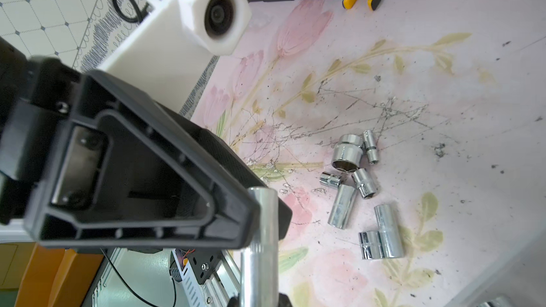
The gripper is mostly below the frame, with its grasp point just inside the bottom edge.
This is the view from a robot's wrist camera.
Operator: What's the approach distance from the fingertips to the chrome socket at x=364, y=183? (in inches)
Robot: 6
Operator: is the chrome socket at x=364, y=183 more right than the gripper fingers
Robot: yes
